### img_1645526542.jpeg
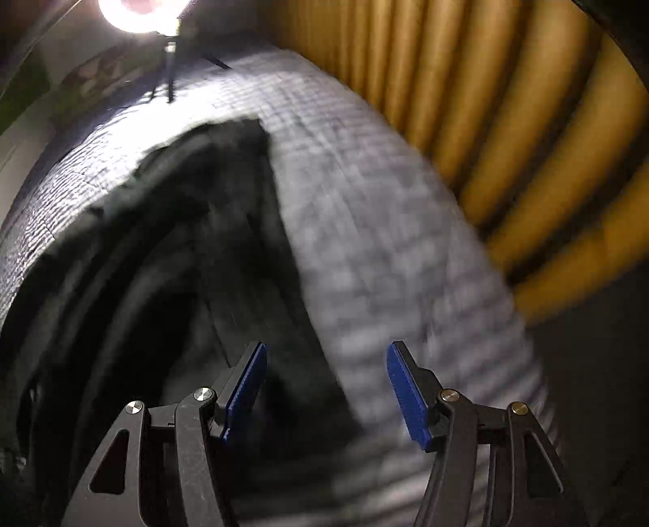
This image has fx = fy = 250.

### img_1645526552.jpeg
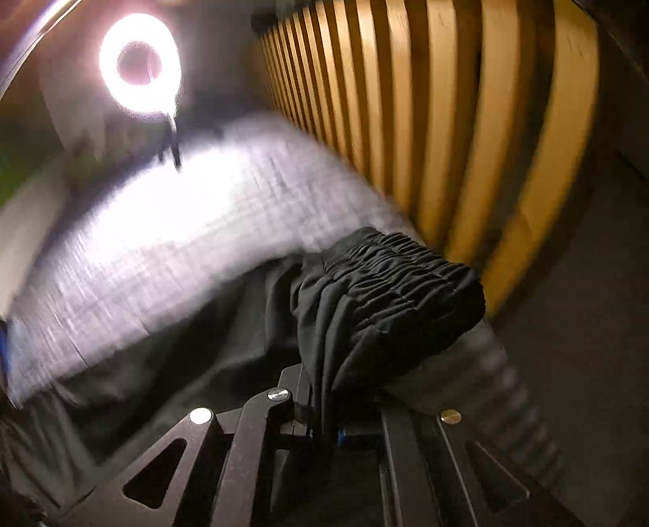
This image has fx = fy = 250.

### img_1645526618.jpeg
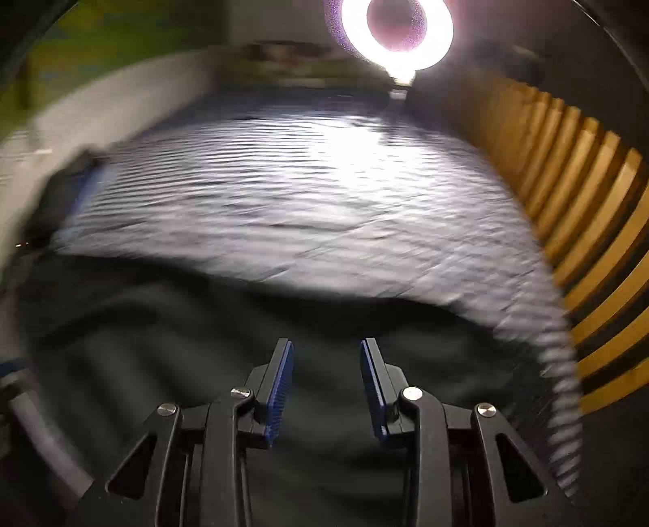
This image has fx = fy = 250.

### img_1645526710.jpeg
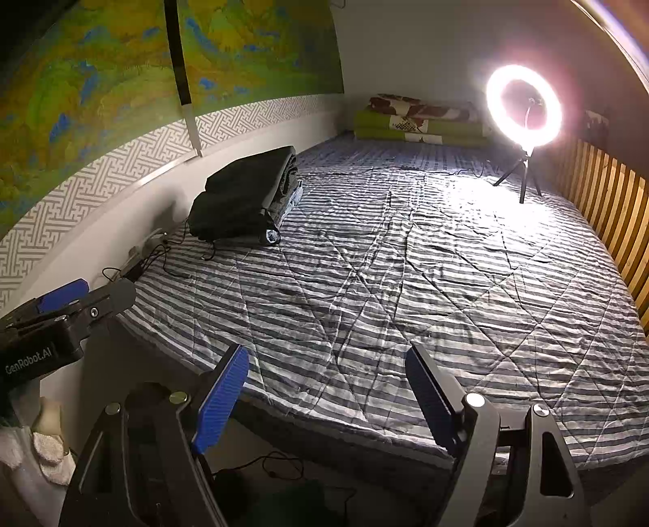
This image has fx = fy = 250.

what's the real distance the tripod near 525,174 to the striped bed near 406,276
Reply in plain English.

approx 22.2 inches

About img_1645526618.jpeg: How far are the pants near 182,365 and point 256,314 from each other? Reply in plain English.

It's about 3.4 inches.

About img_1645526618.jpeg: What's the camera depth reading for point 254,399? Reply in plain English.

2.9 inches, roughly.

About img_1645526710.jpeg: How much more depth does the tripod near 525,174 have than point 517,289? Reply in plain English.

That's about 7.6 inches.

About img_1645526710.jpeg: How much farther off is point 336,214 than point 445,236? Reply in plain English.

Roughly 5.1 inches.

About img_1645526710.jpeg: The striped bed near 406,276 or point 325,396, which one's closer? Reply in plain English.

I'd say point 325,396.

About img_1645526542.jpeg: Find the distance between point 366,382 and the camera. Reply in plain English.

About 5.9 inches.

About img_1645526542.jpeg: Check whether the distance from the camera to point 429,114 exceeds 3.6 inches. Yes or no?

Yes.

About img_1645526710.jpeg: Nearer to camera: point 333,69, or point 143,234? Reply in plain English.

Point 143,234 is in front.

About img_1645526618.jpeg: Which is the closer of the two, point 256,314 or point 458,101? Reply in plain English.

Point 256,314 is closer to the camera.

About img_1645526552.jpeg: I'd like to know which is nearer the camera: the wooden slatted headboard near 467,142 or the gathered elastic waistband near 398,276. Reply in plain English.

The gathered elastic waistband is the nearer one.

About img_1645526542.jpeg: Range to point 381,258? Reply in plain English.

Looks like 7.4 inches.

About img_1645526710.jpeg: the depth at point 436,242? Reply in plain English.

17.1 inches or so.

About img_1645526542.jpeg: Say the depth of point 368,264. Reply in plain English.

7.3 inches, roughly.

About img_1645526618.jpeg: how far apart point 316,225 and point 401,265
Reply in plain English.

Estimated: 4.5 inches.

